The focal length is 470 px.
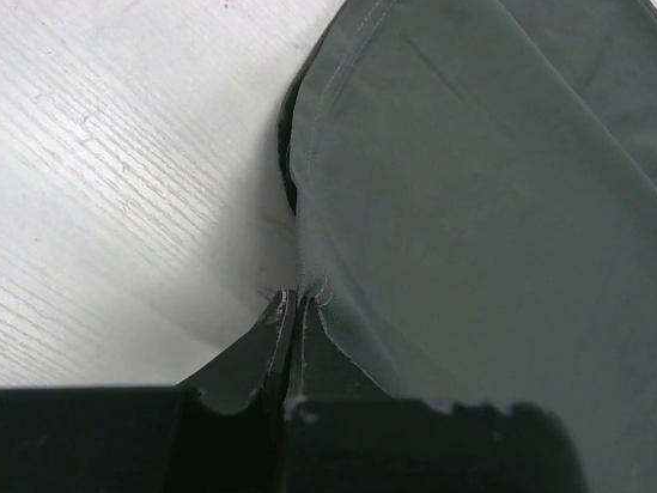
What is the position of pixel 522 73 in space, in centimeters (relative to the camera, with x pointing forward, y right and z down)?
(29.1, 11.8, -10.6)

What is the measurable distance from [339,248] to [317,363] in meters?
0.154

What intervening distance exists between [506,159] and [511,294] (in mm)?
83

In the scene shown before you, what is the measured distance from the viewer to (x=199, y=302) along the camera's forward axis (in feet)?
0.685

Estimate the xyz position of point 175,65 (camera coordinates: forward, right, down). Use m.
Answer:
(0.203, -0.067, -0.079)

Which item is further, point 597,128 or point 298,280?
point 597,128

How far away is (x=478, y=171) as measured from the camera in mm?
280

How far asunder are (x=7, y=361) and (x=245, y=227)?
110 mm

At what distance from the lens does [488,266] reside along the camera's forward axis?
286mm

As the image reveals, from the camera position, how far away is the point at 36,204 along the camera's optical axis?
18.0 centimetres

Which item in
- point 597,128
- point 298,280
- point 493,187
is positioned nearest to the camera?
point 298,280

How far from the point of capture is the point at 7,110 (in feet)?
0.573

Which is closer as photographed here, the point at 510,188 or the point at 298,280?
the point at 298,280

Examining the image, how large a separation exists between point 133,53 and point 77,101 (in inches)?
1.23

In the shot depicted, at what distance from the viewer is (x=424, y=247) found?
10.46 inches

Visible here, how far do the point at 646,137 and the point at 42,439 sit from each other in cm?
40.4

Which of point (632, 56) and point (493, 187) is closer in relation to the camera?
point (493, 187)

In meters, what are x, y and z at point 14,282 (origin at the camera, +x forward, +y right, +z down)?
(0.177, -0.122, 0.014)

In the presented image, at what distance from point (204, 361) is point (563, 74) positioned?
28.0 centimetres

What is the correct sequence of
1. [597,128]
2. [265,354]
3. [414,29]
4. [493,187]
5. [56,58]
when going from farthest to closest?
[597,128] → [493,187] → [414,29] → [56,58] → [265,354]

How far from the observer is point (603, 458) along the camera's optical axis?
33.2cm

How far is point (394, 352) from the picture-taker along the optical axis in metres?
0.256

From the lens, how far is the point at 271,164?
0.223 meters
